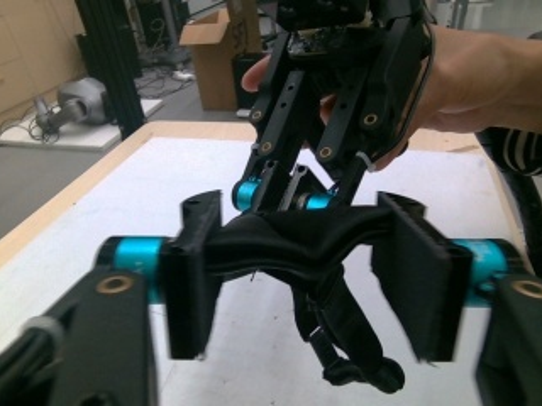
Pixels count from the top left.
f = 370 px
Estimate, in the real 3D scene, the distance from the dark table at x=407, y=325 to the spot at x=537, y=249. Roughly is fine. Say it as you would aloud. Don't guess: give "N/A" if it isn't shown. N/A
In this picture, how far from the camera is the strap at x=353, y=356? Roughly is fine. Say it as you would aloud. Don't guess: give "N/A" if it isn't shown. thirteen centimetres
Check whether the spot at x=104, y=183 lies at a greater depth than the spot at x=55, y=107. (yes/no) no
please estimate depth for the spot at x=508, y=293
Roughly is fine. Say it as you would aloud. seven centimetres
